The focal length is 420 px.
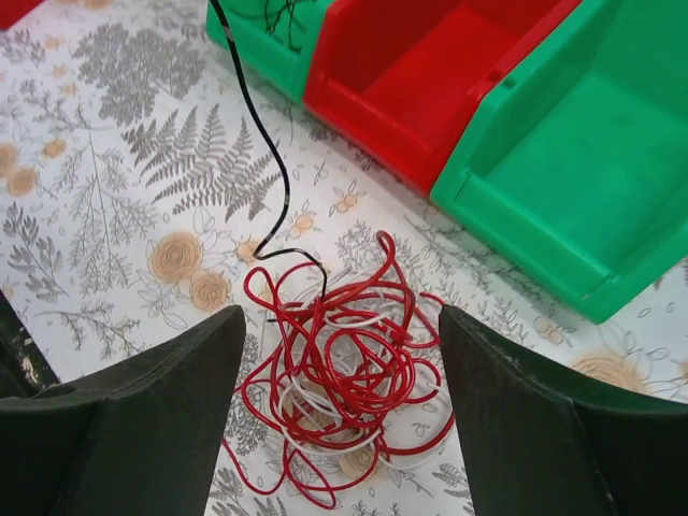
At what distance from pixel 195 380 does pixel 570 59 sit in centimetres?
27.7

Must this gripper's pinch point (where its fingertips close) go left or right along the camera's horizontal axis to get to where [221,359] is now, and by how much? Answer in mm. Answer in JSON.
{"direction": "left", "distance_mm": 34}

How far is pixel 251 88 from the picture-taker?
35.8cm

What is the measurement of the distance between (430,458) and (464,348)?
0.480ft

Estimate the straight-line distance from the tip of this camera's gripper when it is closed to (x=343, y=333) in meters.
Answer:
0.107

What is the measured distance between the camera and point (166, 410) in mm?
86

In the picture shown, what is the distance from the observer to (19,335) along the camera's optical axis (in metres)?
0.310

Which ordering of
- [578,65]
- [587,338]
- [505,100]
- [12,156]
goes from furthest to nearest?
1. [12,156]
2. [578,65]
3. [587,338]
4. [505,100]

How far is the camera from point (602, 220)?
268 millimetres

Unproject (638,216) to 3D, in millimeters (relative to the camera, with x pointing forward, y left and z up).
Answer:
(265, -186, 29)

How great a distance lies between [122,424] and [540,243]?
219 millimetres

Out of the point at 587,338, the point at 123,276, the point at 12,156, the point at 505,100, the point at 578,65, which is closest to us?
the point at 505,100

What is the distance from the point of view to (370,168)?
311 millimetres

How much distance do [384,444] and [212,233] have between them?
0.188m

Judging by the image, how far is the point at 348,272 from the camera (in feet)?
0.932

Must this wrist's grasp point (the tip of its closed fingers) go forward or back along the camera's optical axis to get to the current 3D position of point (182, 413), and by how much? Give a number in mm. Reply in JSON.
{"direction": "back", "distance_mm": 55}

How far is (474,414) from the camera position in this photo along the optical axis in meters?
0.110

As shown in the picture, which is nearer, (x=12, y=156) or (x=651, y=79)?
(x=651, y=79)

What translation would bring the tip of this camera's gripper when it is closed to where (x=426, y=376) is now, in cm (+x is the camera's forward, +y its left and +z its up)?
(10.3, -5.0, -4.9)

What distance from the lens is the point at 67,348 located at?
0.295 meters

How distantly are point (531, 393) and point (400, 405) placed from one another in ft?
0.596

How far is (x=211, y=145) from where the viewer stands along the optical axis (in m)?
0.342

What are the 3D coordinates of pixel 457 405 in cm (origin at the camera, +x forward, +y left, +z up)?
(12.7, -3.4, -4.3)

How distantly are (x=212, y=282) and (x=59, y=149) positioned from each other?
0.673ft

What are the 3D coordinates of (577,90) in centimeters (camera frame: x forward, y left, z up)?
(30.3, -17.0, 12.5)

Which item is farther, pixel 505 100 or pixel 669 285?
pixel 669 285

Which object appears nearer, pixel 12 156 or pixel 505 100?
pixel 505 100
